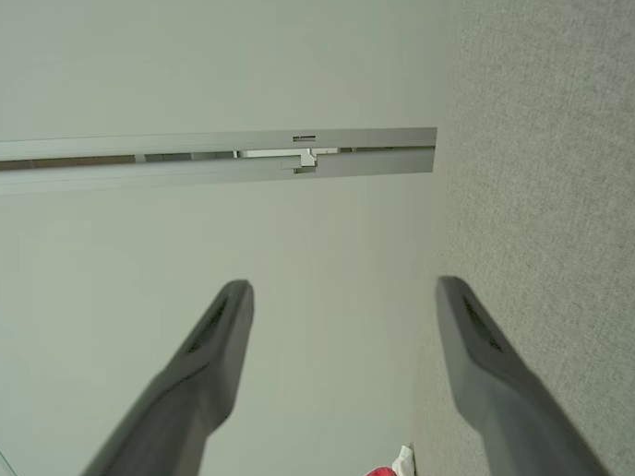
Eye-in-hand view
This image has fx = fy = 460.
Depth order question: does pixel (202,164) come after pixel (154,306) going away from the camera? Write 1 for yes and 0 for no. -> 0
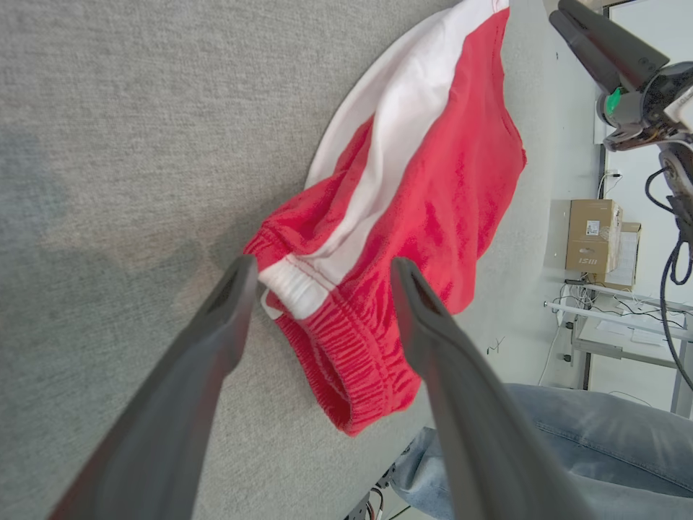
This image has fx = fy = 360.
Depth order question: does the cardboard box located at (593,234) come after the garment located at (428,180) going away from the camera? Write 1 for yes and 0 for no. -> 1
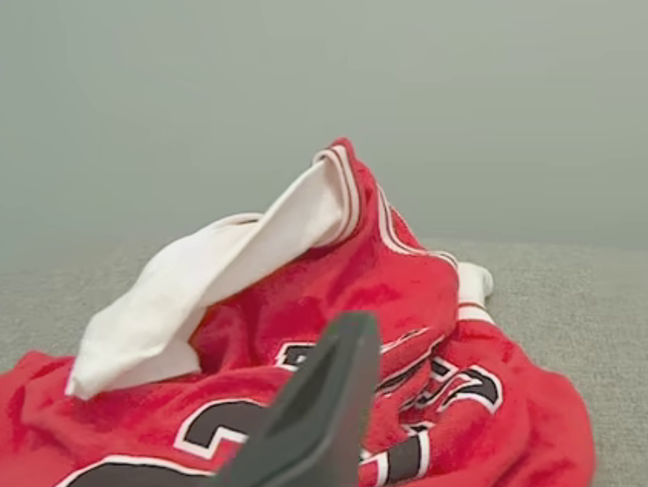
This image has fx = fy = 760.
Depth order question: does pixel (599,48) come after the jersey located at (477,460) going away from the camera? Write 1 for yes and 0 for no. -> 1
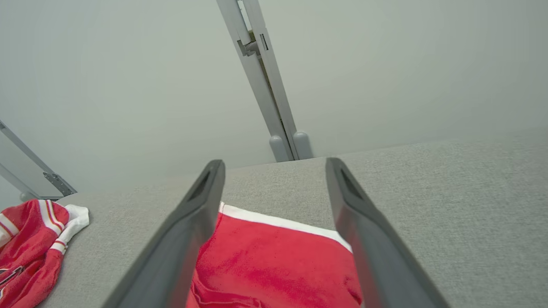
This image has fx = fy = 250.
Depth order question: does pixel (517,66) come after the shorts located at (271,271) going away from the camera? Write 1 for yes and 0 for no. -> 1
